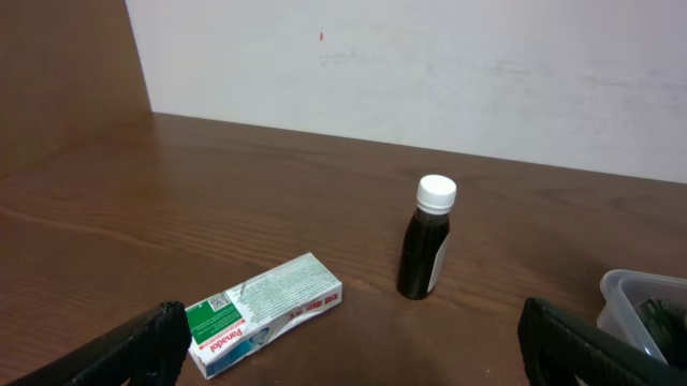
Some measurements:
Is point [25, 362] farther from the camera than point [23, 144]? nope
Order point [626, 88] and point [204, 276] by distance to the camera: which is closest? point [204, 276]
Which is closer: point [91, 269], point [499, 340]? point [499, 340]
